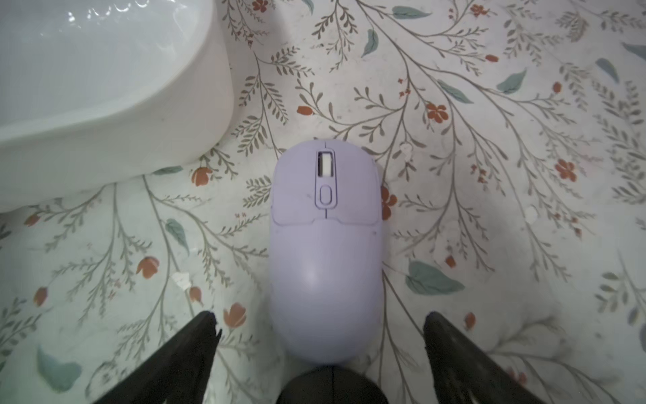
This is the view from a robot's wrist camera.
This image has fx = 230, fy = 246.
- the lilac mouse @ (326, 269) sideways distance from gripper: 0.002 meters right
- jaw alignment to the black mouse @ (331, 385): 0.005 meters right, 0.029 meters down
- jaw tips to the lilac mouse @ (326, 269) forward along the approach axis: 0.013 meters
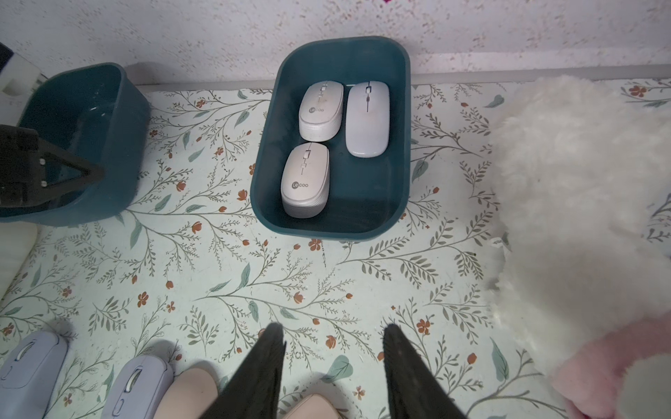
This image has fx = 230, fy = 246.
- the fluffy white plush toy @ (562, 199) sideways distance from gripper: 0.149 meters right
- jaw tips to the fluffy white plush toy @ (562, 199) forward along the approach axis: 0.077 meters
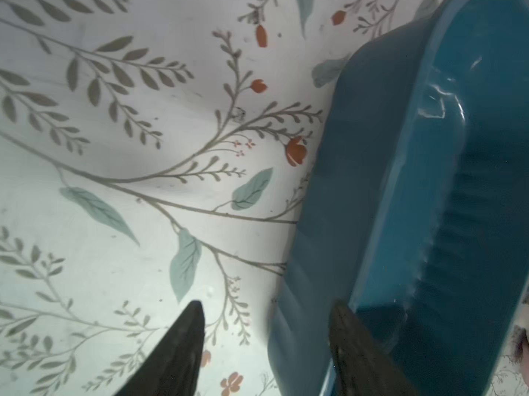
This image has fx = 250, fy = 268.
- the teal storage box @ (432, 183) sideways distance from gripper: 0.134 meters right
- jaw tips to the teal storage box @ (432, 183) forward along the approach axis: 0.116 meters
